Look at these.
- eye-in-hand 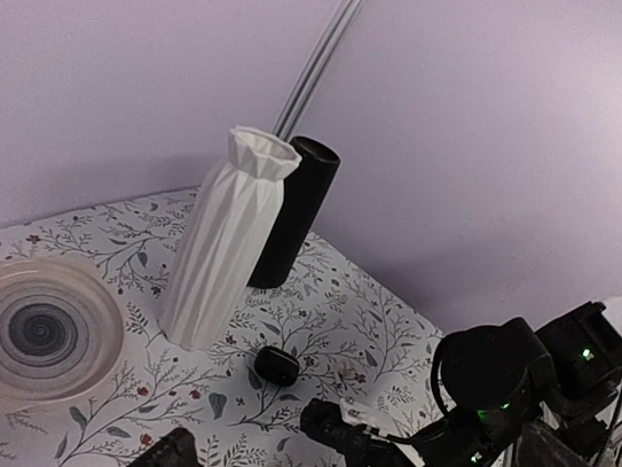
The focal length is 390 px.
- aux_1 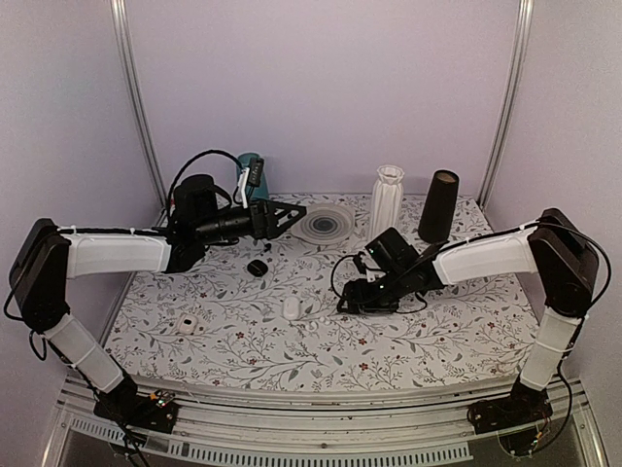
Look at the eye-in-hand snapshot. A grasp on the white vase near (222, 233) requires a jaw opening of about 7 centimeters.
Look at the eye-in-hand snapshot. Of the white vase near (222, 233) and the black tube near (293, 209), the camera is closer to the white vase.
